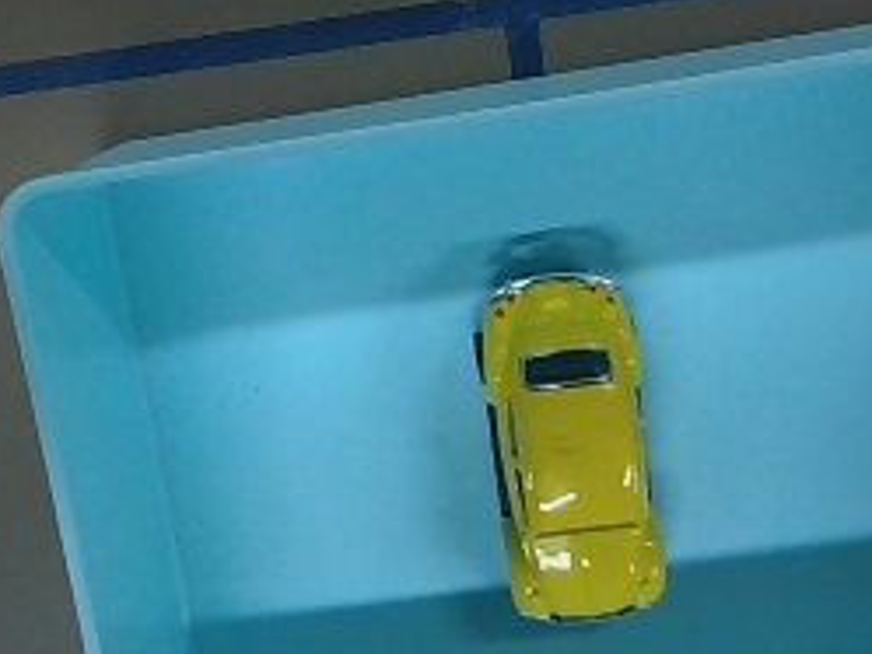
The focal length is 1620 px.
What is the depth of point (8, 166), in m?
0.510
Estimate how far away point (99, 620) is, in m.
0.428
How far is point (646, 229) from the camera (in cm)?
49.3
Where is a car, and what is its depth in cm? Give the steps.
Location: (555, 347)
Edges: (546, 278), (596, 617)
Apparent size = √((596 − 546)² + (617 − 278)²) = 343 px
True size ≈ 10.1 cm
Depth = focal length × true size / apparent size = 1620 × 10.1 / 343 = 47.7 cm
